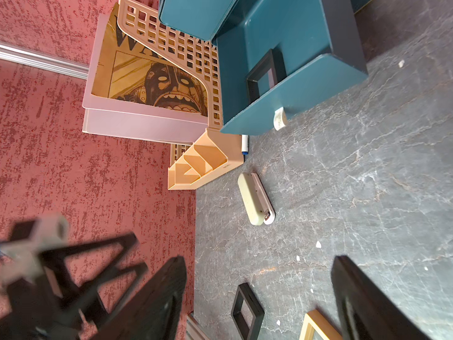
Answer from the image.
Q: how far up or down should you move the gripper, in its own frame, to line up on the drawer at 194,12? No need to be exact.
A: Move 12 cm up.
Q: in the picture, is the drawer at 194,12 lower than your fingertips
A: No.
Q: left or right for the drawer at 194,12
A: Left for the drawer at 194,12.
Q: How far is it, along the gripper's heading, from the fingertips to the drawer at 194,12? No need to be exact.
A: 26 cm in the pointing direction.
